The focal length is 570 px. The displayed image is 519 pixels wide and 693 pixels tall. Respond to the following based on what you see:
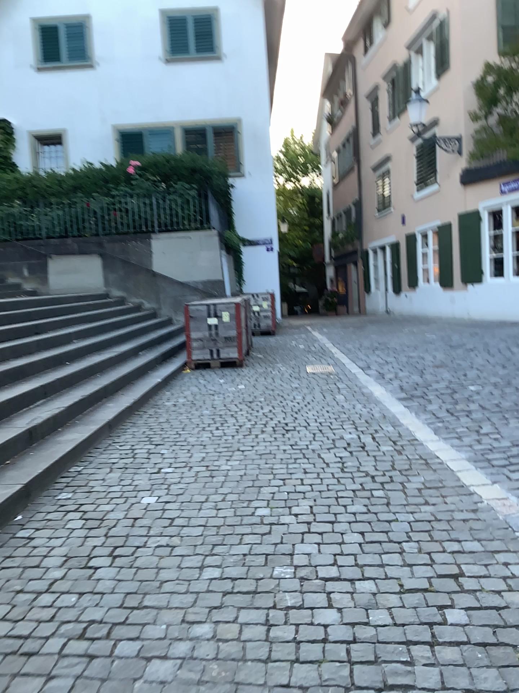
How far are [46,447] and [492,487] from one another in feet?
9.78

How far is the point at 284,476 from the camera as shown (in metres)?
3.74

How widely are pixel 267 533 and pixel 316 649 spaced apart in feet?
3.05

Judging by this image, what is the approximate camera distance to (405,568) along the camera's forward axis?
8.14ft

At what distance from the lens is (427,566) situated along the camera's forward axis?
8.20 feet

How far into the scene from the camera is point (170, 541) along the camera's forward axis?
284 cm

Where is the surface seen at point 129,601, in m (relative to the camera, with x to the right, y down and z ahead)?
(-0.52, 1.06, 2.33)

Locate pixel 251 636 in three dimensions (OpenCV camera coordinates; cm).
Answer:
(-3, 107, 207)

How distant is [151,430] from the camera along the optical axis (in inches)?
193

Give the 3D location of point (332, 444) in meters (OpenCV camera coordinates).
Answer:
(0.57, 0.81, 4.41)

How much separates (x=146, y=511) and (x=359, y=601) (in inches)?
56.0

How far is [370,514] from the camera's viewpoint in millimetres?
3074

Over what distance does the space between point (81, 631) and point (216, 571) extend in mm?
618

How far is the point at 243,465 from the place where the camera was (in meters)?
3.99

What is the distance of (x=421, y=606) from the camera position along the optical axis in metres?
2.19

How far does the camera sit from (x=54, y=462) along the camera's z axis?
3.93 metres
